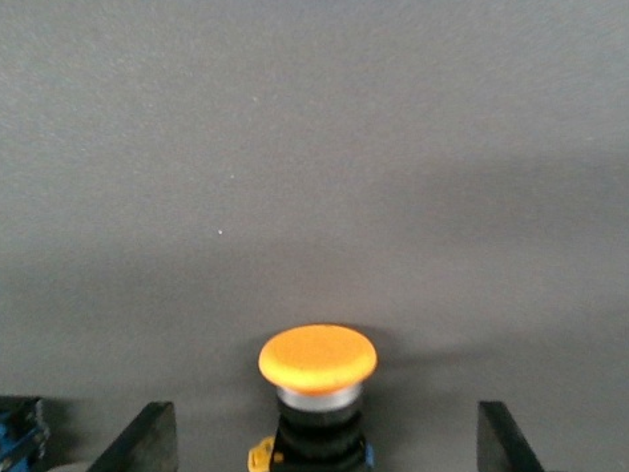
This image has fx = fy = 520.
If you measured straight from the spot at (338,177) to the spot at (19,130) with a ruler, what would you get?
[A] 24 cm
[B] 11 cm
[B]
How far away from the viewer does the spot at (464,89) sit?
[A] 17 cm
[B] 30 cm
[A]
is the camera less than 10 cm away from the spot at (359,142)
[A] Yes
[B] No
[B]
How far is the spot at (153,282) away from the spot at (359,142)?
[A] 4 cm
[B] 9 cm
[B]
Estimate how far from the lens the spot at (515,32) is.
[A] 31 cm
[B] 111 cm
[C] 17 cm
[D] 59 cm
[C]
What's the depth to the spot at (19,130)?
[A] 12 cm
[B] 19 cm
[B]
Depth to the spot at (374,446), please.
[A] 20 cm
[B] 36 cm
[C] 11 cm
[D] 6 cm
[A]
